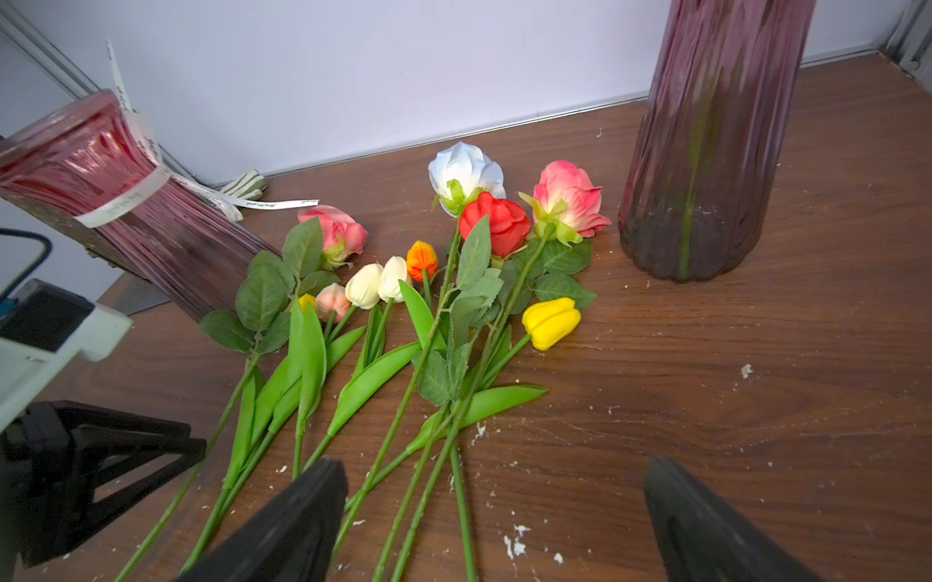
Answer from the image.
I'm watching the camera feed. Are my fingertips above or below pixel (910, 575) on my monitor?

Above.

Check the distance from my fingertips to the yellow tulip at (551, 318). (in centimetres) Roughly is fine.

17 cm.

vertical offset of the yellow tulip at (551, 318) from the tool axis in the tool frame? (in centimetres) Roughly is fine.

4 cm down.

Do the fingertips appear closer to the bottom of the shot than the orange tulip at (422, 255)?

Yes.

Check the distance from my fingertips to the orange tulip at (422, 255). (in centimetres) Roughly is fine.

27 cm.

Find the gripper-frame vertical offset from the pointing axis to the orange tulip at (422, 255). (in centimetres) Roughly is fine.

3 cm down.

